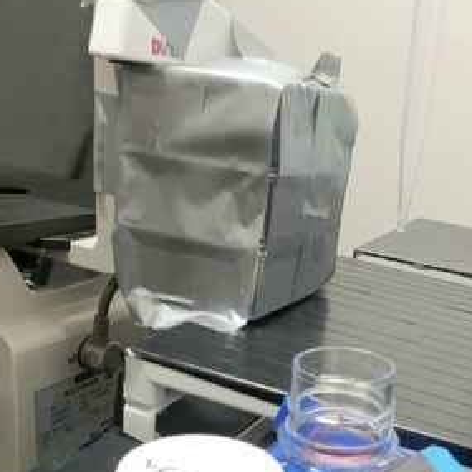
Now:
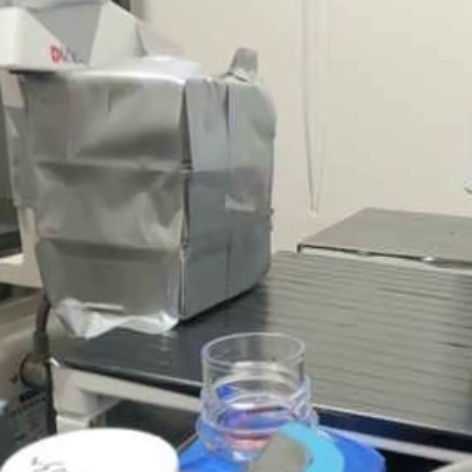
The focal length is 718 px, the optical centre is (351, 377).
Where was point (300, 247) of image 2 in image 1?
[356, 253]
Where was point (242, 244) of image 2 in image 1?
[312, 249]
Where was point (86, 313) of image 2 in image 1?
[156, 304]
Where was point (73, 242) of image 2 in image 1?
[152, 233]
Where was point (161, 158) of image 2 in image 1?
[250, 159]
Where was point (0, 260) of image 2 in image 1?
[73, 242]
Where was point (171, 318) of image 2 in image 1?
[240, 318]
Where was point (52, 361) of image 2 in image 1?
[127, 351]
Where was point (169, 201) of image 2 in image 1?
[252, 202]
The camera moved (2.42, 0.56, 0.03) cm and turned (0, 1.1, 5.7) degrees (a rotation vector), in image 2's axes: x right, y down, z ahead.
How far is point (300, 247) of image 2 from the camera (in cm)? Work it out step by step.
Match in image 1: (356, 253)
Lens distortion: small
Corrected for the turn = (356, 253) rotated by (0, -1.1, -5.7) degrees = (330, 254)
Parallax in x = 330 − 300 = 30 px
Pixels from centre = 330 − 351 = -21 px
Depth = (focal length × move right − pixels from centre × move ahead) / parallax = (718 × 2.42 − (-21) × 0.03) / 30 = (1737.56 − (-0.63)) / 30 = 1738.19 / 30 = 57.9 cm
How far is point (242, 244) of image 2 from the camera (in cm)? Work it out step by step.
Match in image 1: (312, 249)
Lens distortion: small
Corrected for the turn = (312, 249) rotated by (0, -1.1, -5.7) degrees = (286, 254)
Parallax in x = 286 − 242 = 44 px
Pixels from centre = 286 − 351 = -65 px
Depth = (focal length × move right − pixels from centre × move ahead) / parallax = (718 × 2.42 − (-65) × 0.03) / 44 = (1737.56 − (-1.95)) / 44 = 1739.51 / 44 = 39.5 cm
